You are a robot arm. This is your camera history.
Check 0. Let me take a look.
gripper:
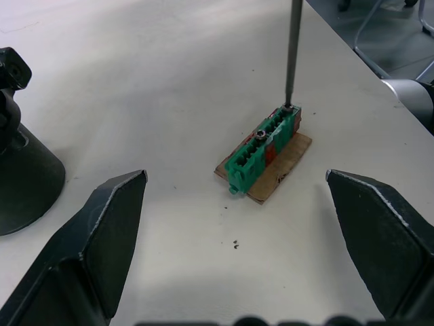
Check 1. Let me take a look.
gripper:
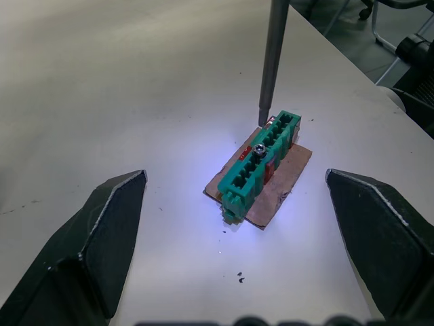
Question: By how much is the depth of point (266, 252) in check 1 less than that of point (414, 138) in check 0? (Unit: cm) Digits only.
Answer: 2.9

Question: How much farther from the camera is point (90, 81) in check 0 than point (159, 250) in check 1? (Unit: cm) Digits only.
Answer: 9.6

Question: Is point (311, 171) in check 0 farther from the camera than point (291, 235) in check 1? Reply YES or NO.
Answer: YES

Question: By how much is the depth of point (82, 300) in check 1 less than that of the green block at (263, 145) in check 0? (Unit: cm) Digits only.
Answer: 5.0

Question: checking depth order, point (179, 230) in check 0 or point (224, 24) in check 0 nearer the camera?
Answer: point (179, 230) in check 0

